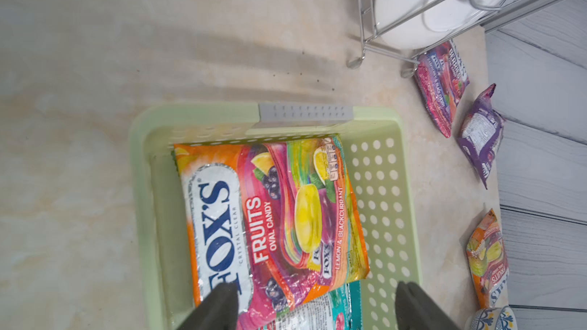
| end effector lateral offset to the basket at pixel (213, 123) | left 5 centimeters |
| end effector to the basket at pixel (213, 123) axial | 6 centimeters |
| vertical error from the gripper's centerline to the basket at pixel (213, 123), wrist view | up 4 centimeters |
